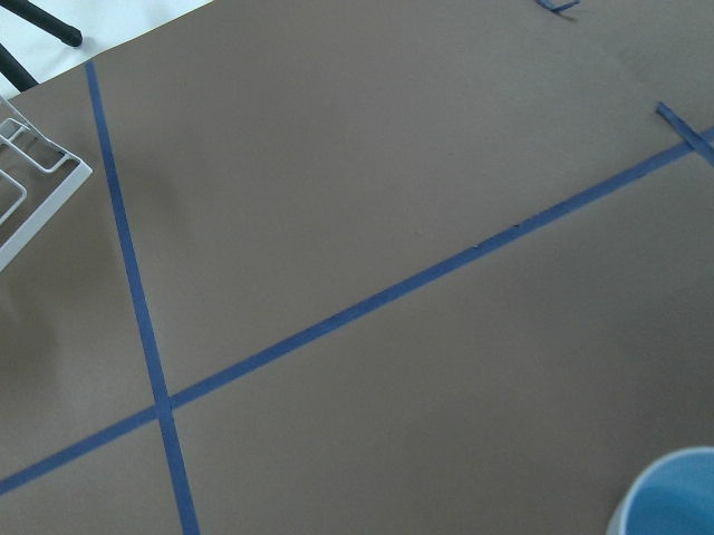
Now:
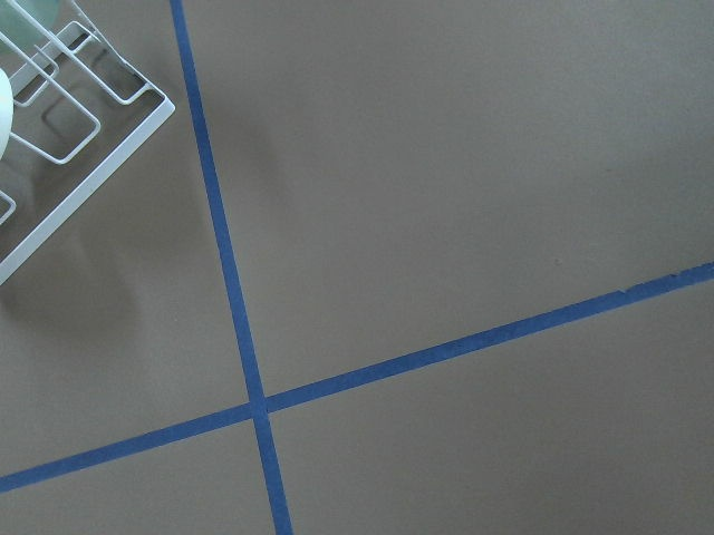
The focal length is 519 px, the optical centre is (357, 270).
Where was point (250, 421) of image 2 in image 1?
[155, 421]
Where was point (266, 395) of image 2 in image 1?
[170, 394]
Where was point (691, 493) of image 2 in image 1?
[559, 409]
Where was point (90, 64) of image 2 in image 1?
[24, 148]
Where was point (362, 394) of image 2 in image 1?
[255, 377]
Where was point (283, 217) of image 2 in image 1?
[183, 241]
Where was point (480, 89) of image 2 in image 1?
[343, 112]
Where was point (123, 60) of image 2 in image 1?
[48, 141]
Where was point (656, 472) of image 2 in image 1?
[524, 396]
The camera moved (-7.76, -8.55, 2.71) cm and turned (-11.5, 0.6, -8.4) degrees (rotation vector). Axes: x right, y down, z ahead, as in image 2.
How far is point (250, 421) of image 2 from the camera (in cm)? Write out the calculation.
Same point in image 1: (155, 421)
Lens distortion: small
With the camera's turn undone = (155, 421) rotated by (11.5, -0.6, 8.4) degrees = (143, 283)
Disparity in y = 283 − 421 = -138 px
Pixels from centre = 283 − 270 = 13 px
Depth = (focal length × move down − pixels from centre × move ahead) / disparity = (519 × (-8.55) − 13 × 2.71) / (-138) = (-4437.45 − 35.23) / (-138) = -4472.68 / (-138) = 32.4 cm
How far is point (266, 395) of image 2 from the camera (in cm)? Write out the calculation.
Same point in image 1: (170, 394)
Lens distortion: small
With the camera's turn undone = (170, 394) rotated by (11.5, -0.6, 8.4) degrees = (160, 260)
Disparity in y = 260 − 395 = -135 px
Pixels from centre = 260 − 270 = -10 px
Depth = (focal length × move down − pixels from centre × move ahead) / disparity = (519 × (-8.55) − (-10) × 2.71) / (-135) = (-4437.45 − (-27.1)) / (-135) = -4410.35 / (-135) = 32.7 cm
